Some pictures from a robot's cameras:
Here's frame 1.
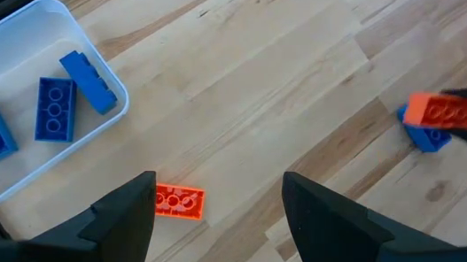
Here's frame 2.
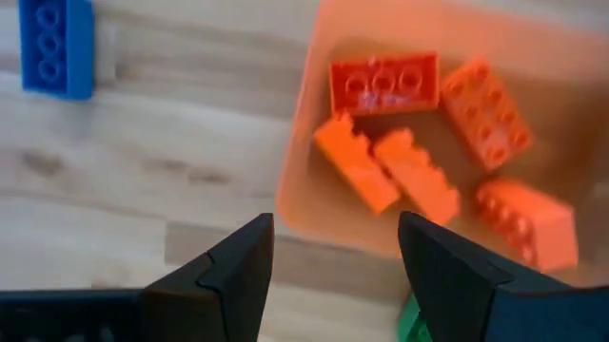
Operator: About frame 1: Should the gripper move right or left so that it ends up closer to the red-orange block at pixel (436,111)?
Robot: right
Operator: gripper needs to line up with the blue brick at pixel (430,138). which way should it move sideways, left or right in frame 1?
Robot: right
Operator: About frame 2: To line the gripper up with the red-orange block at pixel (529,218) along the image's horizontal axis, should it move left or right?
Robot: right
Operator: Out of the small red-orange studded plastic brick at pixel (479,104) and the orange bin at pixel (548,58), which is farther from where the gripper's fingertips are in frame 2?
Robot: the orange bin
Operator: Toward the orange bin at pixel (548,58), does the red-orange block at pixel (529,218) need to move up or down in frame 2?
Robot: up
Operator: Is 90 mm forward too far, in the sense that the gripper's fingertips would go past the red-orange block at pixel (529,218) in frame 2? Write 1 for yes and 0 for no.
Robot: 1
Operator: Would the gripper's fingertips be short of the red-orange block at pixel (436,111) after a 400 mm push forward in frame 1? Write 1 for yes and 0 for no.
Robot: 0
